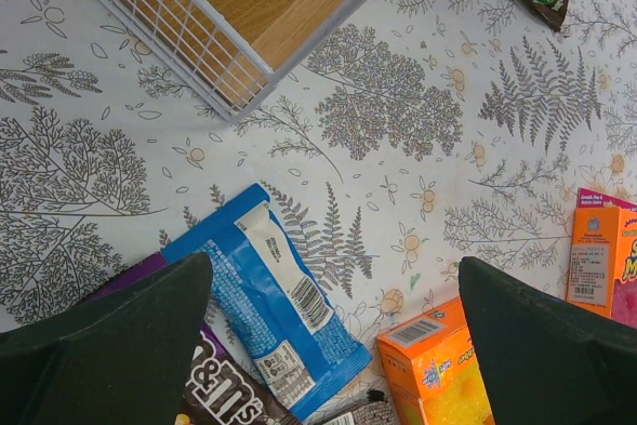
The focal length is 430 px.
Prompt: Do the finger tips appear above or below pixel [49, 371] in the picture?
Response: Above.

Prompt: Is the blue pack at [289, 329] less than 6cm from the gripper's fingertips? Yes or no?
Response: No.

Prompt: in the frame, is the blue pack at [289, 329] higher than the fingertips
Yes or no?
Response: No.

